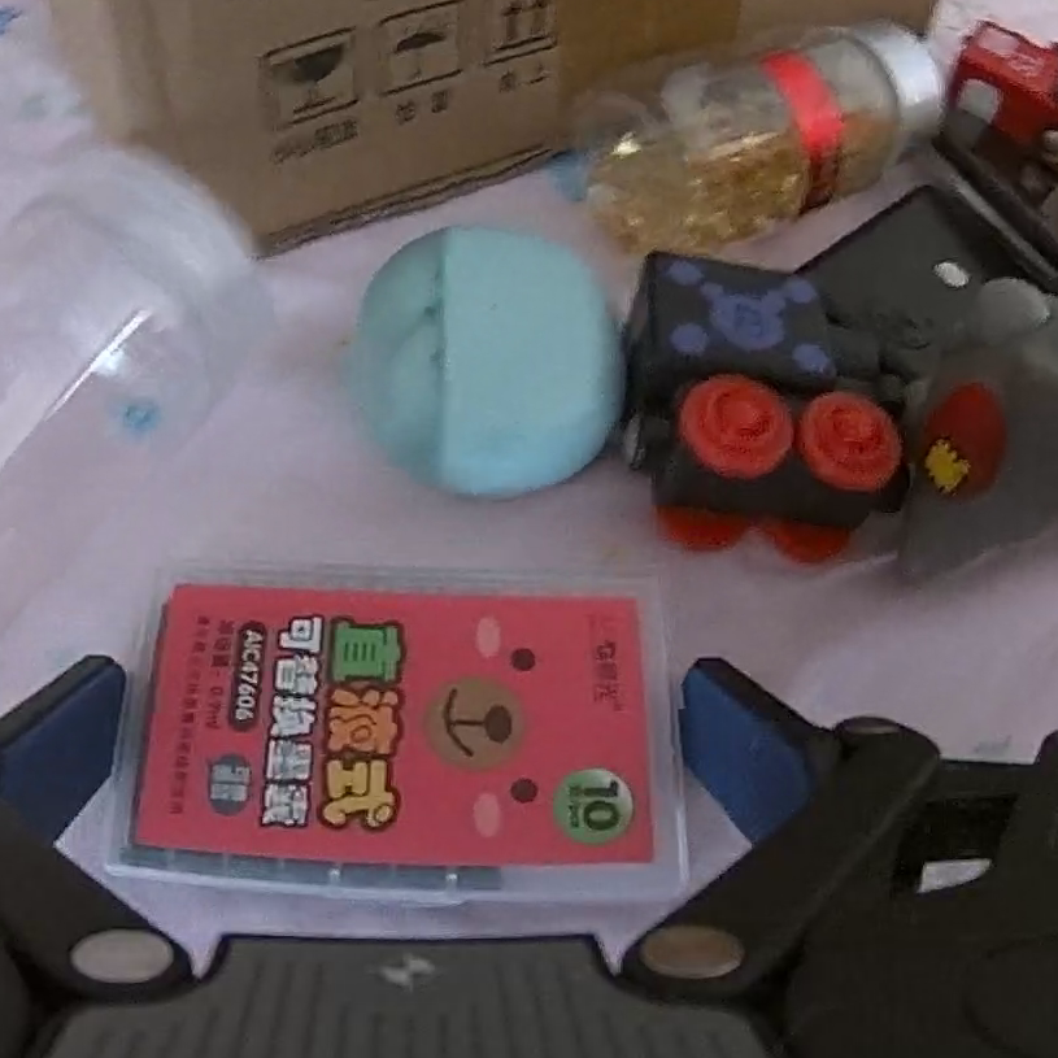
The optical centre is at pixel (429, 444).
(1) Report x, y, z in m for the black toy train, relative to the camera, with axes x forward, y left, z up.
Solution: (0.152, -0.057, 0.005)
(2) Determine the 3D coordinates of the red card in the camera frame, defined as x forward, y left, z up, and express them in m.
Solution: (0.136, 0.000, -0.042)
